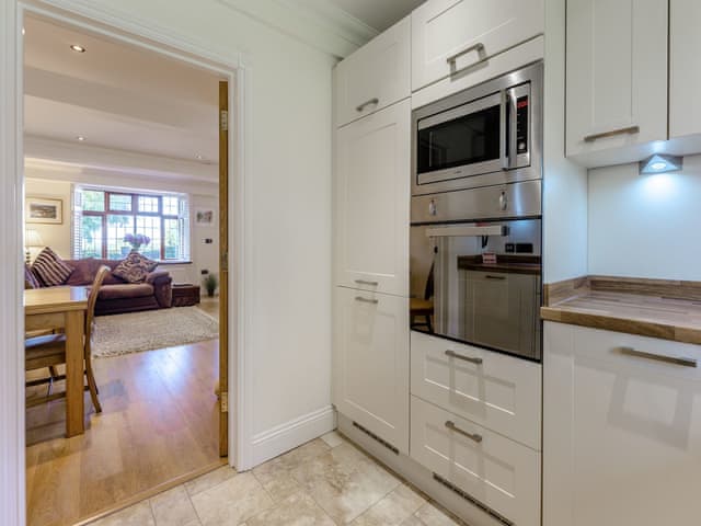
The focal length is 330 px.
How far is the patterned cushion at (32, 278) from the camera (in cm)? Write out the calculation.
Edges: (28, 263), (29, 289)
Physical size ≈ 37.1 cm
Size in the image = √((29 − 28)² + (289 − 263)²) = 26 px
Distance = focal length × physical size ÷ size in the image = 330 × 37.1 ÷ 26 = 470.9 cm
